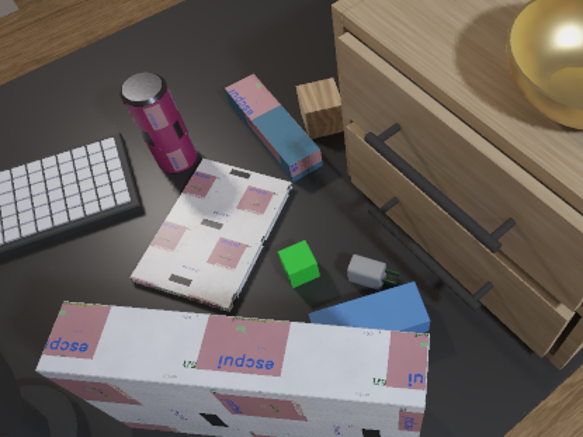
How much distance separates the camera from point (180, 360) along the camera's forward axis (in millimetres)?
467

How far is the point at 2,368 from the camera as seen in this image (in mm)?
548

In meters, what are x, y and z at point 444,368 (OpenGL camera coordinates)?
(0.168, -0.165, -0.618)

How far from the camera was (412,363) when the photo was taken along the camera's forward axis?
17.15 inches

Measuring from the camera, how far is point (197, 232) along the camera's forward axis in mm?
748

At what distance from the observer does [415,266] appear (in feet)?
2.265

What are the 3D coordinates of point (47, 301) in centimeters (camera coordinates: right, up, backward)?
(-27.9, -9.8, -73.8)

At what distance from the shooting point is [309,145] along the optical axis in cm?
76.7

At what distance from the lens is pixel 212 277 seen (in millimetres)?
711

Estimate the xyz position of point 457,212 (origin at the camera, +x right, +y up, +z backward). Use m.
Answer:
(0.144, 0.005, -0.492)

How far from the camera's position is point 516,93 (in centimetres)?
47.1

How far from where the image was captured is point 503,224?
1.578 feet
